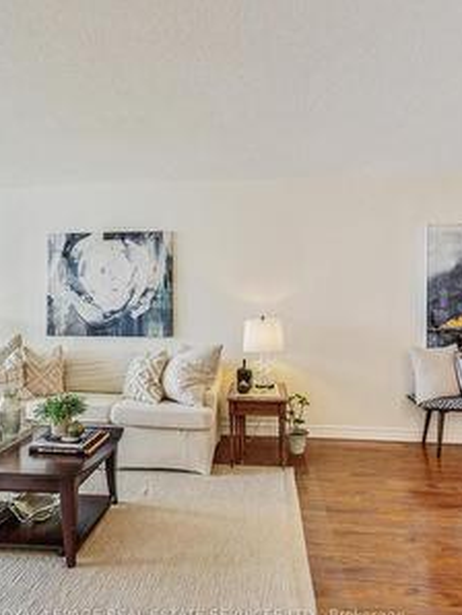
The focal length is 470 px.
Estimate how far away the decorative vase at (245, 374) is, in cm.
400.0
